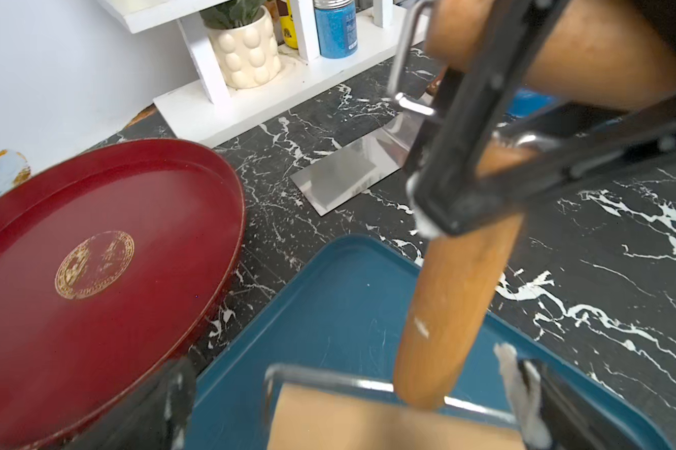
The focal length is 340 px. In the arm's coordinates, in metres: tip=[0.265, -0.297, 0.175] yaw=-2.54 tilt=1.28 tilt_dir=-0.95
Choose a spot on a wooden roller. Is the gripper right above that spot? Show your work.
Wooden roller: pixel (605, 62)
Going straight down, the gripper lands at: (364, 430)
Offset right in the picture ≈ 0.056 m
Offset up in the picture ≈ 0.034 m
Picture right, in the arm's axes = (cos(yaw), sin(yaw)) = (cos(-2.54), sin(-2.54)) = (-0.824, -0.566)
Picture up, in the arm's axes = (-sin(yaw), cos(yaw)) = (0.566, -0.824)
Move = offset right · picture right + offset up · picture up = 0.056 · (-0.824, -0.566) + 0.034 · (0.566, -0.824) = (-0.027, -0.060) m
New position = tip + move = (0.265, -0.297) + (-0.027, -0.060) = (0.238, -0.357) m
Length of the move = √((-0.027)² + (-0.060)²) = 0.066 m
Lined up (within 0.02 m)? 0.066 ≥ 0.02, so no
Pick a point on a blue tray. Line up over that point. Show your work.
Blue tray: pixel (331, 322)
Going straight down, the gripper lands at: (364, 430)
Offset right in the picture ≈ -0.028 m
Offset up in the picture ≈ 0.091 m
Picture right, in the arm's axes = (cos(yaw), sin(yaw)) = (cos(-2.54), sin(-2.54)) = (-0.824, -0.566)
Picture up, in the arm's axes = (-sin(yaw), cos(yaw)) = (0.566, -0.824)
Move = offset right · picture right + offset up · picture up = -0.028 · (-0.824, -0.566) + 0.091 · (0.566, -0.824) = (0.075, -0.059) m
New position = tip + move = (0.265, -0.297) + (0.075, -0.059) = (0.340, -0.356) m
Length of the move = √(0.075² + (-0.059)²) = 0.095 m
Lined up to begin with (within 0.02 m)? 0.095 ≥ 0.02, so no
